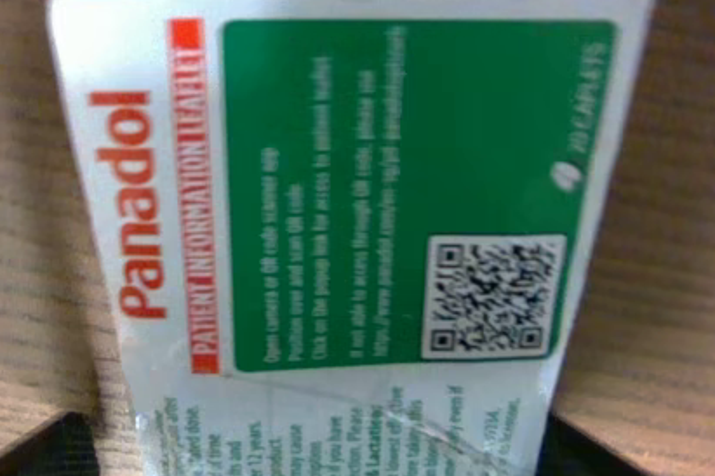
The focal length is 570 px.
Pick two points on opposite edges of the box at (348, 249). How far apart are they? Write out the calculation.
Real size ≈ 4.5 cm
Edges: (100, 249), (590, 249)
Apparent size = 590 - 100 = 490 px
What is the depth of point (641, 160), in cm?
8.0
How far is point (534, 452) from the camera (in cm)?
6.1
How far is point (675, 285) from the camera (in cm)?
8.7
